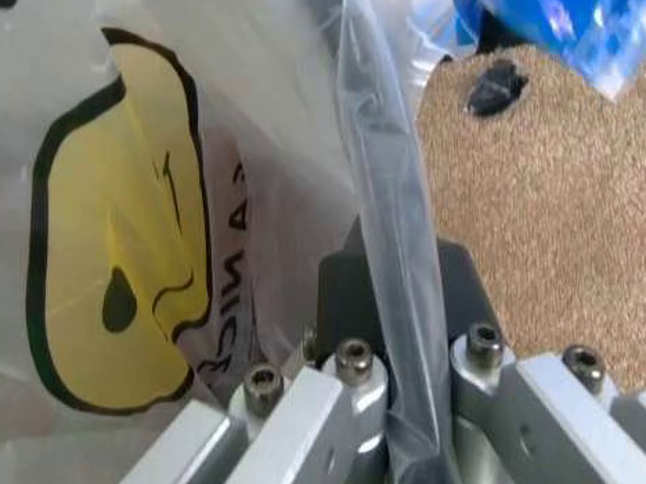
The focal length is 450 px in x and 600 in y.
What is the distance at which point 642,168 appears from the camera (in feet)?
1.206

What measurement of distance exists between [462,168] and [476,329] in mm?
347

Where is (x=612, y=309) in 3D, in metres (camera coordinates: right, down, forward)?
(0.223, 0.039, 0.339)

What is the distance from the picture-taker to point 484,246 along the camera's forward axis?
1.276 ft

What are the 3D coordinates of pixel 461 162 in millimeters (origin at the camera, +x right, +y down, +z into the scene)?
(132, -57, 424)

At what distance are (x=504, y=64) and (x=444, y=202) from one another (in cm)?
12.5

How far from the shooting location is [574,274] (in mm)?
357

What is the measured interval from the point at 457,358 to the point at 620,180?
1.182 feet

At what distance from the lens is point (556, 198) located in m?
0.382

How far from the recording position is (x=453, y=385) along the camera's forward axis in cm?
9.4

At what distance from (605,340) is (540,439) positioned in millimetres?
315

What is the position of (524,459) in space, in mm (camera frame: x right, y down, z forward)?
(36, 29, 80)

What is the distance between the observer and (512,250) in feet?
1.247

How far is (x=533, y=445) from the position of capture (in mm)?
77

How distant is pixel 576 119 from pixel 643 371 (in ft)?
0.574

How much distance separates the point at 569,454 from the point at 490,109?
400 mm

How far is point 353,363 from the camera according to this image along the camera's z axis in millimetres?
90

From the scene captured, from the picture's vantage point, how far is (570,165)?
0.389 m
